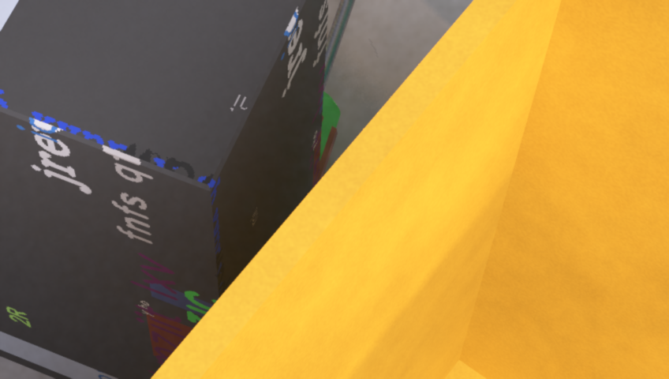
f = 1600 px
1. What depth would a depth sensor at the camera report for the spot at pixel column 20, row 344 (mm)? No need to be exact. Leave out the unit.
459
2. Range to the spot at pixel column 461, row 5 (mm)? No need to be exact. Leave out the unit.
541
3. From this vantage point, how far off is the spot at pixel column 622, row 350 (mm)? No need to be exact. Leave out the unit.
405
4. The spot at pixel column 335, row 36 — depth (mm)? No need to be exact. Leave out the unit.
518
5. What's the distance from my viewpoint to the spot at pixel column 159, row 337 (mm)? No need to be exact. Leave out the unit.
407
